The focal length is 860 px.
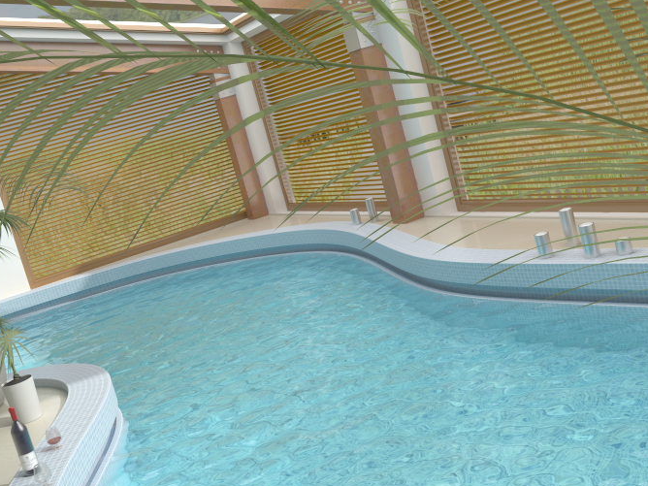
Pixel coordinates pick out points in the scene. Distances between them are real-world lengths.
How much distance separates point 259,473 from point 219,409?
4.56 feet

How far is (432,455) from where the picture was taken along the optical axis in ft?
15.9

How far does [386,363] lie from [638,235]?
2.45 metres

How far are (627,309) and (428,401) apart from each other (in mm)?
1769

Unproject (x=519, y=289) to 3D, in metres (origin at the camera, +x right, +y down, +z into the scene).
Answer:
(1.63, 0.39, 7.35)

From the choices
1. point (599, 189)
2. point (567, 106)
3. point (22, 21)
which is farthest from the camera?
point (599, 189)

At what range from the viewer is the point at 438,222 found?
1024 centimetres

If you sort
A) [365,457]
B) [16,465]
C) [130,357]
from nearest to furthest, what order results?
[365,457]
[16,465]
[130,357]

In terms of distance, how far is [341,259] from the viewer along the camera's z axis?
10.9 meters

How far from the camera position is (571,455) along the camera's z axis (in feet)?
14.6

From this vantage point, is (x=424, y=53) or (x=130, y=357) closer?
(x=424, y=53)

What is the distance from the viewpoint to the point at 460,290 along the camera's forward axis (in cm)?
801

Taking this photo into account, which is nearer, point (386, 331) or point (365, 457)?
point (365, 457)

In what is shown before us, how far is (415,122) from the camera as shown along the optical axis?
34.1 feet

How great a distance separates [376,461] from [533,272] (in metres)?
2.70

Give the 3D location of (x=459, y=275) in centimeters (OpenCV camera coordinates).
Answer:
(120, 29, 777)

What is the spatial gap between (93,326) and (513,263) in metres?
5.95

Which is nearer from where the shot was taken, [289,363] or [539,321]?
[539,321]

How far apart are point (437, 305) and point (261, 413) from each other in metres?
2.27

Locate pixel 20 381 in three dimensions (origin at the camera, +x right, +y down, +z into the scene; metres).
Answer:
(-2.35, 1.08, 6.52)

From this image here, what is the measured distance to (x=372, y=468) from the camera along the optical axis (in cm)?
486

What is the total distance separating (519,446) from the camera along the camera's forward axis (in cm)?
469

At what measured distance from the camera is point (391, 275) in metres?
9.35
